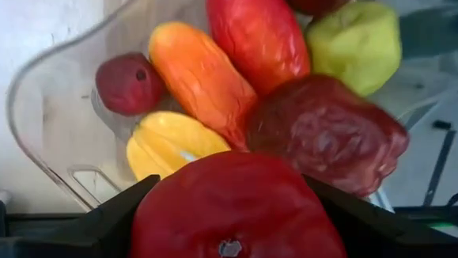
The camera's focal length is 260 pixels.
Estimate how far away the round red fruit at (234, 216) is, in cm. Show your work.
Physical size: about 5.4 cm
Opposite edges: (134, 216), (327, 216)
Size in the image = 327 - 134 = 193 px
Depth = focal length * physical size / size in the image = 260 * 5.4 / 193 = 7.3 cm
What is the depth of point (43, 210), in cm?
23.1
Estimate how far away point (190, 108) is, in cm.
18.4
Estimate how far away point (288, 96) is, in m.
0.158
